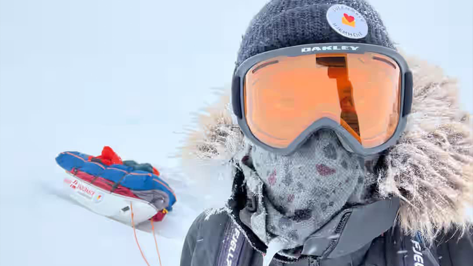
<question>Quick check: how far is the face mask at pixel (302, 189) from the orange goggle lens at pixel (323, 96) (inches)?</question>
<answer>4.2</answer>
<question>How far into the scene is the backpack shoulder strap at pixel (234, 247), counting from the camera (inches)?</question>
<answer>23.1</answer>
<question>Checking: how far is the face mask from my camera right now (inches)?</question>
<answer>20.9</answer>
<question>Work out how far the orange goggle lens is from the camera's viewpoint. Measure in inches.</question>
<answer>21.7</answer>
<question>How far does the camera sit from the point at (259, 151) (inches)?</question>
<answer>22.6</answer>
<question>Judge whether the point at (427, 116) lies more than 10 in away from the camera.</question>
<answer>Yep.</answer>
